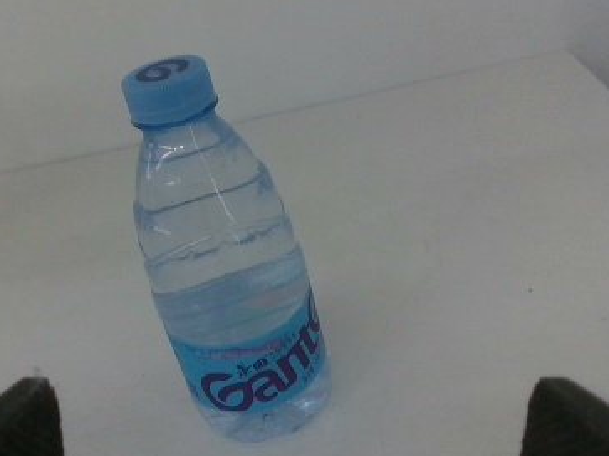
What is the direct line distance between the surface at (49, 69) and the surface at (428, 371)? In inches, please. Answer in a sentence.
I get 16.4 inches.

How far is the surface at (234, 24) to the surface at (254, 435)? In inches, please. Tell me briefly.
About 14.9 inches.

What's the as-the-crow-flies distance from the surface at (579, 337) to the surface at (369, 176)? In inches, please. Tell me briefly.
About 8.0 inches.

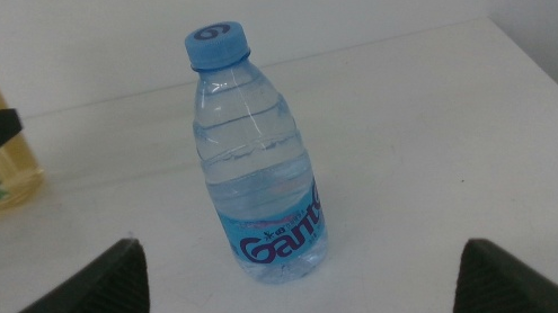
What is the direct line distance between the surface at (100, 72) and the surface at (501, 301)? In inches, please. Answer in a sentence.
I get 24.3 inches.

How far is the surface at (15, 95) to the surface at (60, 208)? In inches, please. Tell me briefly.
About 10.6 inches.

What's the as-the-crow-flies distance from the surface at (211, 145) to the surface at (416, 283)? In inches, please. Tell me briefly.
About 5.8 inches.

